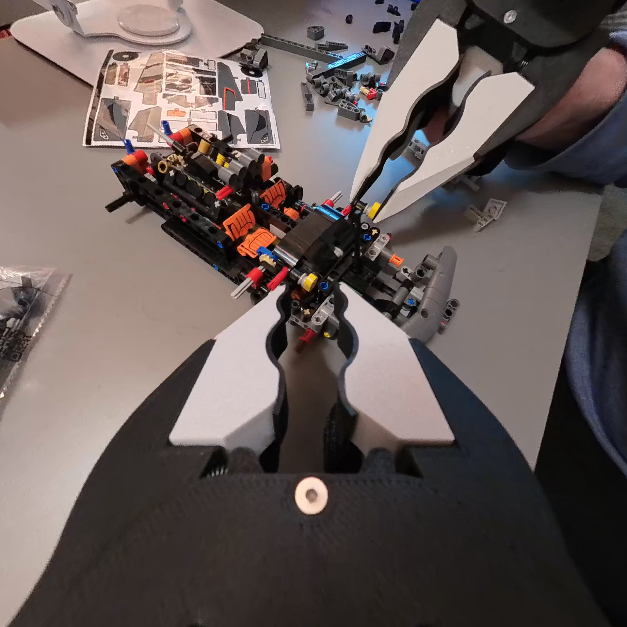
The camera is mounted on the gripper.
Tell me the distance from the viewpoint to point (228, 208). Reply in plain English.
Depth: 168 mm.
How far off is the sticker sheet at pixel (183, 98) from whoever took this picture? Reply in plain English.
It's roughly 256 mm from the lens.
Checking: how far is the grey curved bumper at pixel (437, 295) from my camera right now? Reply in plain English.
It's 161 mm away.
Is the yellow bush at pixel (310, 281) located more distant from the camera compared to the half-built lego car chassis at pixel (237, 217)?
No
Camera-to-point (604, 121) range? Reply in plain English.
It's roughly 195 mm from the lens.
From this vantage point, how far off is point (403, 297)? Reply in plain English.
I'd estimate 170 mm.
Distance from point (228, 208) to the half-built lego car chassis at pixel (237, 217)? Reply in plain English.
It's about 10 mm.
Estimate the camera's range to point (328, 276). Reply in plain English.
The depth is 156 mm.
